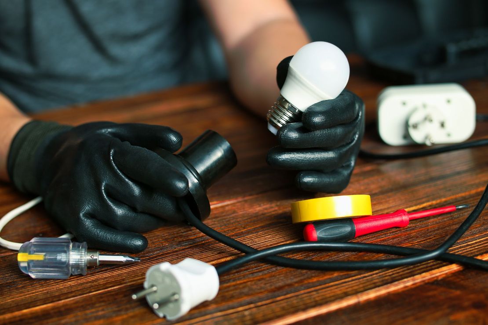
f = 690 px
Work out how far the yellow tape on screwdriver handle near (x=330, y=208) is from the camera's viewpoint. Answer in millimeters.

Approximately 483 mm.

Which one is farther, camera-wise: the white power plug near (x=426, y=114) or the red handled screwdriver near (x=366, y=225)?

The white power plug is the more distant one.

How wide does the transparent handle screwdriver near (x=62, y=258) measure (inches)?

Best guess: 1.1 in.

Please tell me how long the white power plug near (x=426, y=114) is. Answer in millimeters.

That's around 89 mm.

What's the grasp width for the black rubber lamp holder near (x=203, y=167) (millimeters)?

Maybe 56 mm.

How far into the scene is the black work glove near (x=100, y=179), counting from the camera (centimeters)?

Approximately 51.2 cm.

